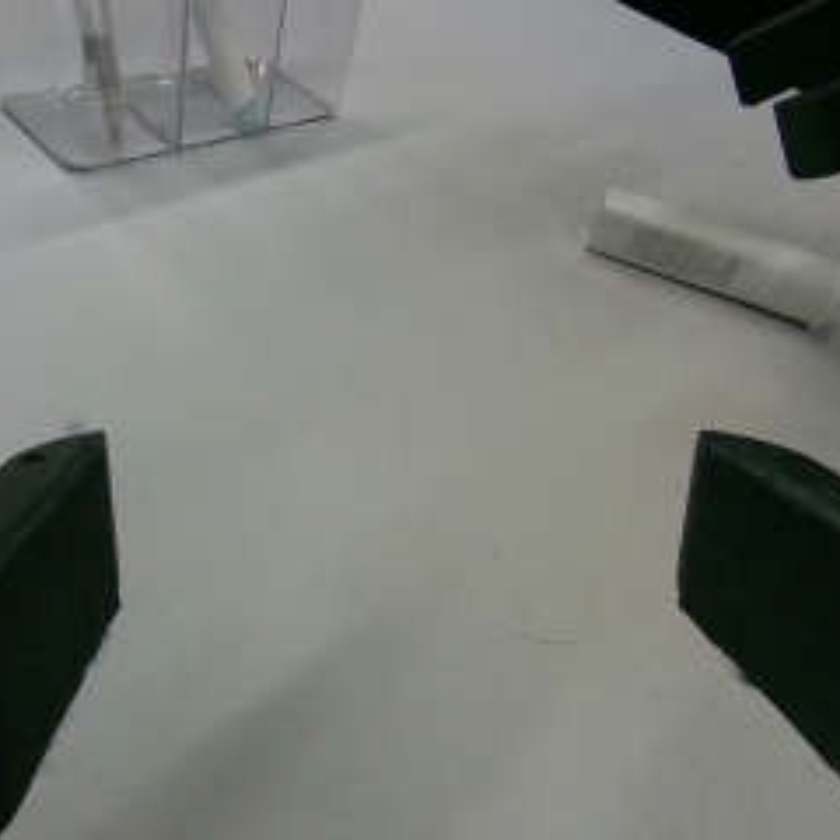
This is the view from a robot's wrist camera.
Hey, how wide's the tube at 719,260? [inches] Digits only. 0.9
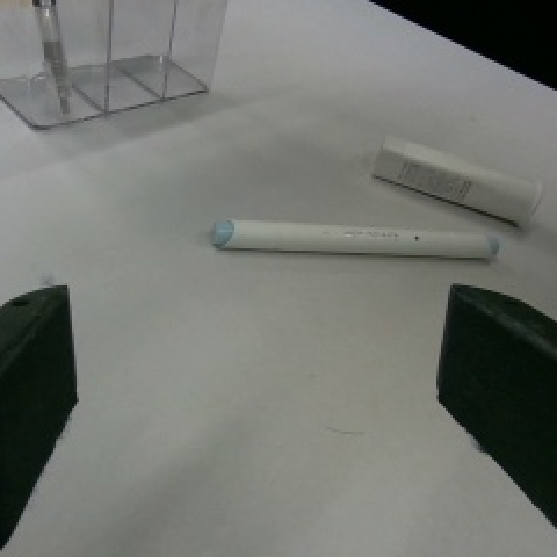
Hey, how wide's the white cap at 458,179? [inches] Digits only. 0.9
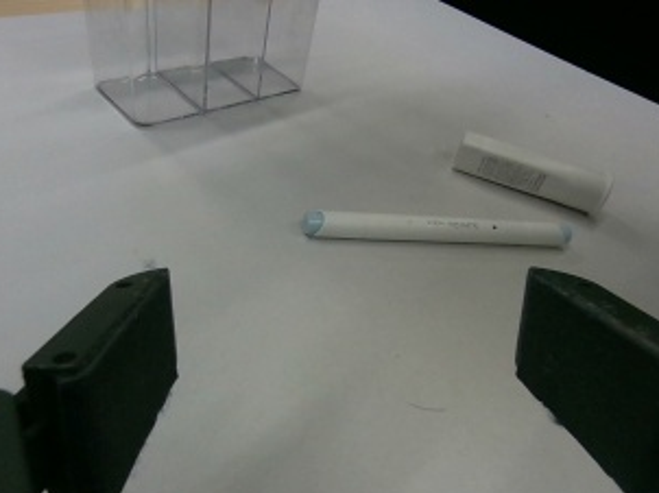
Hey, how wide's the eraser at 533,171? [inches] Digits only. 0.9
